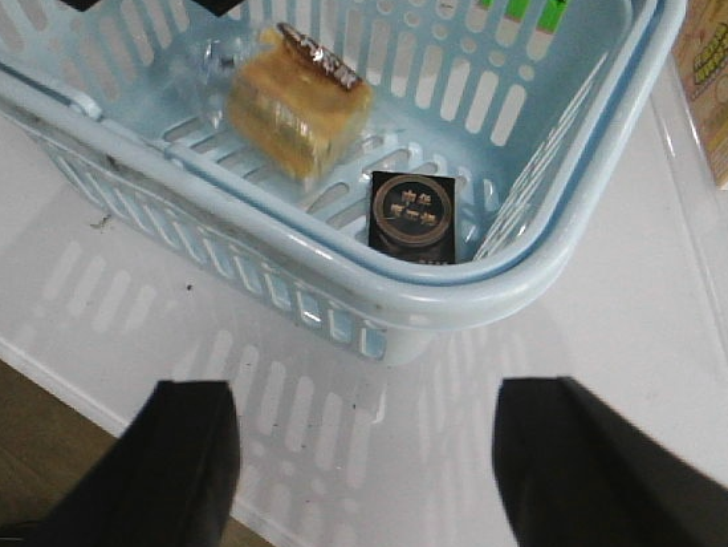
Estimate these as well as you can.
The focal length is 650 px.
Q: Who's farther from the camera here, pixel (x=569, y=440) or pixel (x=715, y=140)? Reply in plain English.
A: Pixel (x=715, y=140) is deeper.
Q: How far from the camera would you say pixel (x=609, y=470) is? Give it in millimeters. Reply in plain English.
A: I'd estimate 87mm.
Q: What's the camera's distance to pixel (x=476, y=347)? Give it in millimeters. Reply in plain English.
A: Roughly 408mm.
